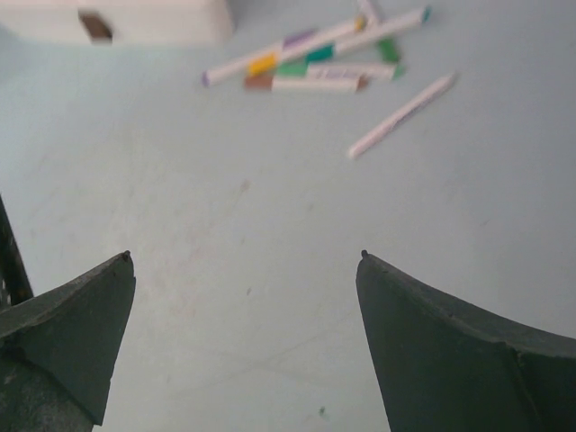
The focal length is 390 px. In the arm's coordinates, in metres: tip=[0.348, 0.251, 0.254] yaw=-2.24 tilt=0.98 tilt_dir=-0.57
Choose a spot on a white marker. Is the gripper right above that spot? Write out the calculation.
White marker: at (440, 85)
Going straight down, the gripper lands at: (280, 252)
Offset right in the image ≈ 0.160 m
Offset up in the image ≈ 0.165 m
Image right, in the arm's axes = (cos(yaw), sin(yaw)) = (cos(-2.24), sin(-2.24)) = (-0.620, -0.784)
Image up, in the arm's axes = (-sin(yaw), cos(yaw)) = (0.784, -0.620)
Move = offset right · image right + offset up · image up = 0.160 · (-0.620, -0.784) + 0.165 · (0.784, -0.620) = (0.030, -0.228) m
Target = tip + move = (0.348, 0.251) + (0.030, -0.228) = (0.378, 0.023) m
Distance to move = √(0.030² + (-0.228)²) = 0.230 m
Lined up (within 0.02 m)? 0.230 ≥ 0.02, so no
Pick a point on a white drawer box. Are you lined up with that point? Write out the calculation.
White drawer box: at (180, 22)
Going straight down, the gripper lands at: (280, 252)
Offset right in the image ≈ -0.095 m
Offset up in the image ≈ 0.228 m
Image right, in the arm's axes = (cos(yaw), sin(yaw)) = (cos(-2.24), sin(-2.24)) = (-0.620, -0.784)
Image up, in the arm's axes = (-sin(yaw), cos(yaw)) = (0.784, -0.620)
Move = offset right · image right + offset up · image up = -0.095 · (-0.620, -0.784) + 0.228 · (0.784, -0.620) = (0.238, -0.067) m
Target = tip + move = (0.348, 0.251) + (0.238, -0.067) = (0.586, 0.184) m
Distance to move = √(0.238² + (-0.067)²) = 0.247 m
Lined up (within 0.02 m)? 0.247 ≥ 0.02, so no
